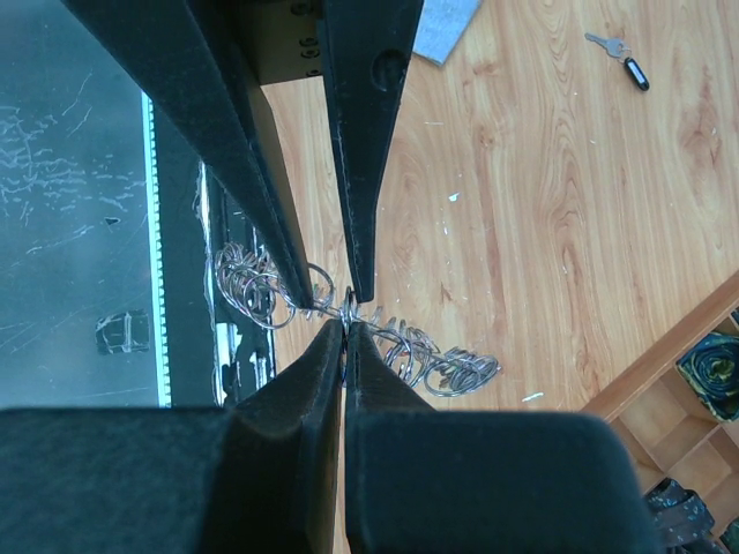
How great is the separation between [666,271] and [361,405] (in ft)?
1.96

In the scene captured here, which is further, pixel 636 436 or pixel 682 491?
pixel 636 436

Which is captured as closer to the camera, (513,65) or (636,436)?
(636,436)

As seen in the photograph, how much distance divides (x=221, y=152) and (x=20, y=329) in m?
0.53

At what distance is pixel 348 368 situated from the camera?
10.4 cm

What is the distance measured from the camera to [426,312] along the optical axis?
0.53 metres

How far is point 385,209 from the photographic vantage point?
0.53 metres

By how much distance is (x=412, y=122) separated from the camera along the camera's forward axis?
1.783 ft

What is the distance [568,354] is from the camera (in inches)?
20.96

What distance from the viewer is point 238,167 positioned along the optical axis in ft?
0.36

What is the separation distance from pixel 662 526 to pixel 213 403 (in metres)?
0.48

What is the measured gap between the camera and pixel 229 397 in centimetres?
50.3

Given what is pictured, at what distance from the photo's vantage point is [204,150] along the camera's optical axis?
105 millimetres

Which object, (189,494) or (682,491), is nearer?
(189,494)

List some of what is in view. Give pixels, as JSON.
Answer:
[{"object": "keyring", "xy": [439, 364]}]

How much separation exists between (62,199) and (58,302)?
11.9cm

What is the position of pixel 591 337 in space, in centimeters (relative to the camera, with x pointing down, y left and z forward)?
(7.6, -27.1, 53.6)

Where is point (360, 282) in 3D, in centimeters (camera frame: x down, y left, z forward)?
(0.3, 0.2, 14.2)
